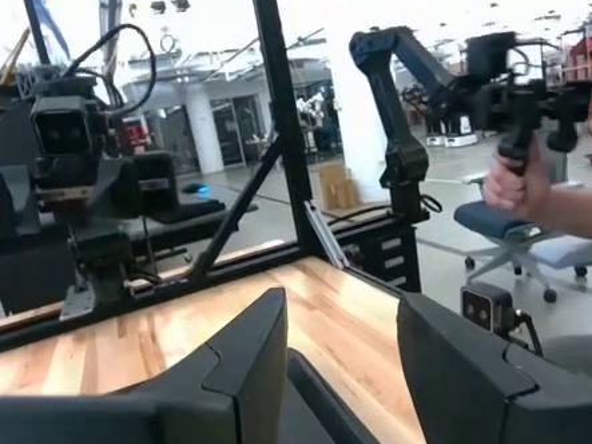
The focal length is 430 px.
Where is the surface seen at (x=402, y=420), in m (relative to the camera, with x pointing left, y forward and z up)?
(-0.093, 0.371, -0.173)

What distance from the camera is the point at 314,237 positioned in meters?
0.839

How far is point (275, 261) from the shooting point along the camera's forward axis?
830mm

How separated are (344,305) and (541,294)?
6.548ft

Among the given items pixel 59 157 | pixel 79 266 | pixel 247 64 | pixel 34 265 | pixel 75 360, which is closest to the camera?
pixel 59 157

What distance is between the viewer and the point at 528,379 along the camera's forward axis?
2.42 inches

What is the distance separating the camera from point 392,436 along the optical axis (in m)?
0.356

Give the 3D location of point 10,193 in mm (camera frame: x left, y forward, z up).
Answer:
(250, 381, 25)

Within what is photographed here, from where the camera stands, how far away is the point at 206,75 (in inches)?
185.25

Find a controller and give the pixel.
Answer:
(521,139)

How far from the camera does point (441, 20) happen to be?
5037 millimetres

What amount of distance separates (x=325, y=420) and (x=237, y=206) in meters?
0.474

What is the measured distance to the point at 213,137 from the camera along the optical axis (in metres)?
4.838

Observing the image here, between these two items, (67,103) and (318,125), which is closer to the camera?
(67,103)

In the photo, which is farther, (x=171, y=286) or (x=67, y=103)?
(x=171, y=286)

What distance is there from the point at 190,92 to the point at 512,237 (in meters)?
3.635

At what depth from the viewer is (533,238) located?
7.422 ft

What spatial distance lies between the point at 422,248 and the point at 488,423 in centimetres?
324.9
